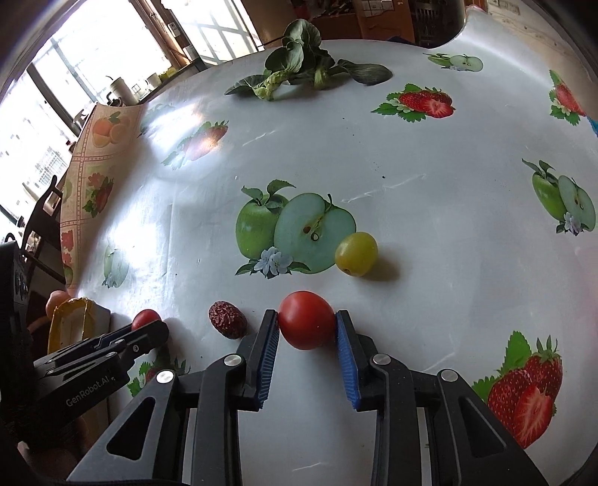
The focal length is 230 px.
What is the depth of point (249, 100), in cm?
23.9
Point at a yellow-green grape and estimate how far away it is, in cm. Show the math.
Pixel: (355, 253)
Opposite edges: (343, 272), (371, 235)
Span in the image = √((371 − 343)² + (272 − 235)²) = 46 px
Real span ≈ 2.6 cm
Distance = focal length × real span ÷ span in the image = 230 × 2.6 ÷ 46 = 13.0 cm
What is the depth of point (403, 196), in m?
0.147
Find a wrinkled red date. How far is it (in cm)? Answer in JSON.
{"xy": [227, 319], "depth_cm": 13.6}
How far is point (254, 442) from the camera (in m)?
0.105
